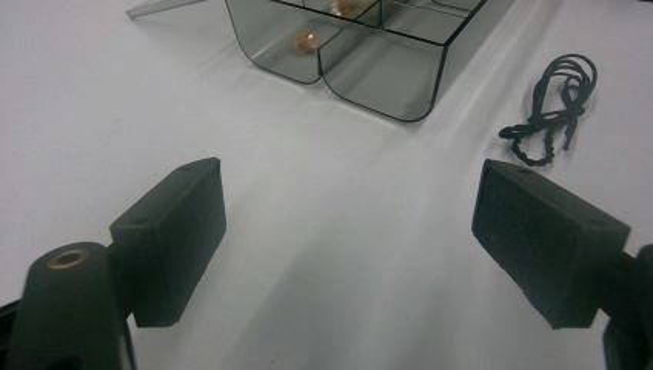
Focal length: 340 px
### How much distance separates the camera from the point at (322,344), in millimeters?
105 mm

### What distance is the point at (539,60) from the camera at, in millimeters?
188 mm

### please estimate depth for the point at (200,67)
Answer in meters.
0.208 m

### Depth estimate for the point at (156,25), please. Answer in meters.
0.248 m

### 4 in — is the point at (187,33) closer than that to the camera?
no

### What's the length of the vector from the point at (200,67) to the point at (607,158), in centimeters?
21.9 cm

